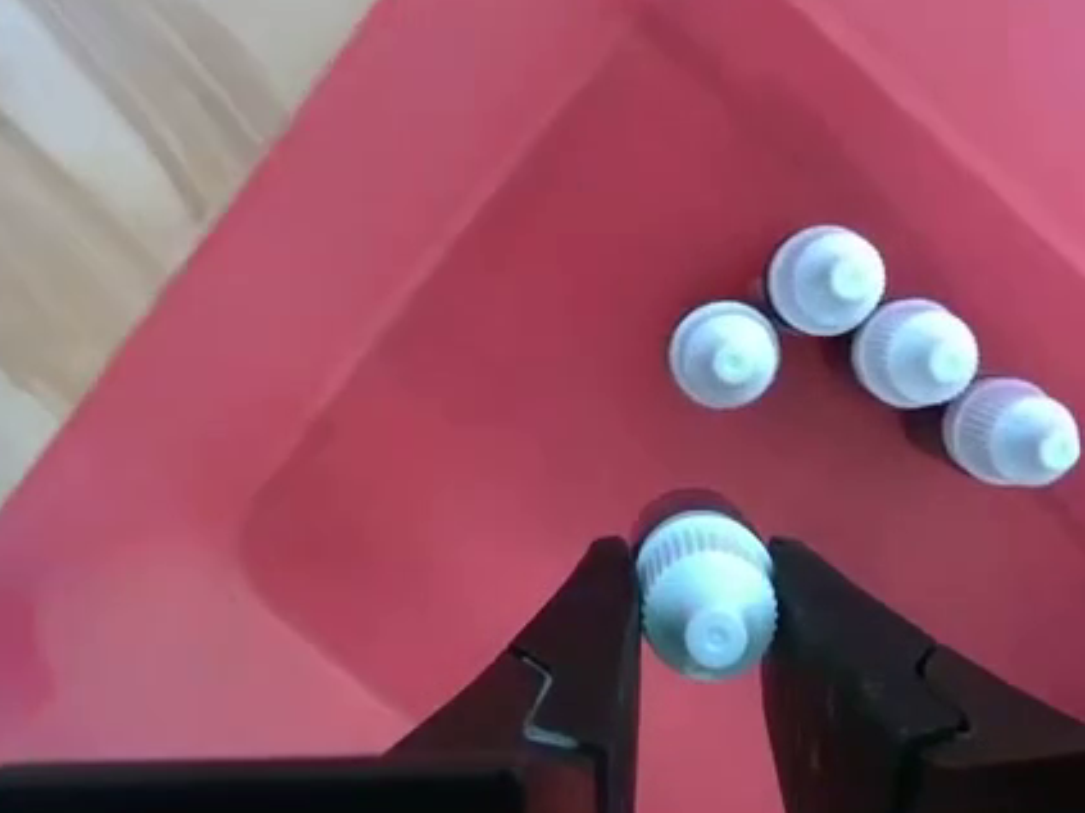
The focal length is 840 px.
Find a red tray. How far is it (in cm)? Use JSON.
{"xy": [386, 414], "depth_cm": 17.6}
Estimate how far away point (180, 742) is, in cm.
19.1
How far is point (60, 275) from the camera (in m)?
0.175
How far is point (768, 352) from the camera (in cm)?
13.1
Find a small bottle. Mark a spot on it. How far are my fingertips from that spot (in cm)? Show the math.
Where the fingertips would meet: at (715, 592), depth ≈ 10.9 cm
Small bottle: at (1006, 424), depth ≈ 12.9 cm
Forward = object depth − fingertip depth = 12.9 − 10.9 = 2.0 cm
Right of the fingertips ≈ 4.7 cm
Down from the fingertips ≈ -2.2 cm
Straight-line distance = √(forward² + right² + down²) = √(2.0² + 4.7² + (-2.2)²) = 5.6 cm
